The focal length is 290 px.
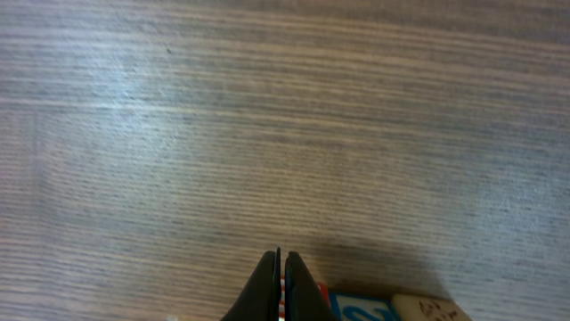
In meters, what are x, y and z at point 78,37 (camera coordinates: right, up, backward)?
(-0.088, 0.053, -0.123)

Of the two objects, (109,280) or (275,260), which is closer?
(275,260)

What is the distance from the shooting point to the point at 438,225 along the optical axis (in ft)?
0.41

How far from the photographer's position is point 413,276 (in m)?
0.13

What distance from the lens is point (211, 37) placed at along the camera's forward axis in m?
0.12

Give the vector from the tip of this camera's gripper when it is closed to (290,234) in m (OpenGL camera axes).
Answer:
(0.004, 0.002, -0.034)

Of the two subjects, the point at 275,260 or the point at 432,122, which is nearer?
the point at 275,260

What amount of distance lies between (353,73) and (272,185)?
2.31 inches

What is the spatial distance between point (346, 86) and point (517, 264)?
10.9 centimetres

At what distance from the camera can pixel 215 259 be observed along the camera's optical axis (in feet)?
0.43

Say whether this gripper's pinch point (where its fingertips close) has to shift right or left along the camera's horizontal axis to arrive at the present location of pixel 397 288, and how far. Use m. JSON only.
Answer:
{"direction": "right", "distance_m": 0.052}

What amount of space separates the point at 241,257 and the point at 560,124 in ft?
0.48

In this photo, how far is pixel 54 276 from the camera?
0.441 feet

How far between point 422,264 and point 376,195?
3.8 centimetres

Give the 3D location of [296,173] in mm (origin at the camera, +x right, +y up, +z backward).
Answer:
(6, -6, -126)

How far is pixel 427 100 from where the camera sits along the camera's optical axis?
12.1 cm

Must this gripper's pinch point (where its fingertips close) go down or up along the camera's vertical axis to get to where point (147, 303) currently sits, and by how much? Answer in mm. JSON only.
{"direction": "down", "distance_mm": 32}

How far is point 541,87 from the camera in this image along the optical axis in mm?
119

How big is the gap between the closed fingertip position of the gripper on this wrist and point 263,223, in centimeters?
3.5

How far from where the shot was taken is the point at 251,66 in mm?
122

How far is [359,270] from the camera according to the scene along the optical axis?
5.08 inches

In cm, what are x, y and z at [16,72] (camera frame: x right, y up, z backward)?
(-11.7, 3.8, -12.6)

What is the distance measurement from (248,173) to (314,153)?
0.099 feet

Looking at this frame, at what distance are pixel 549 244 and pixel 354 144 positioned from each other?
9.6cm
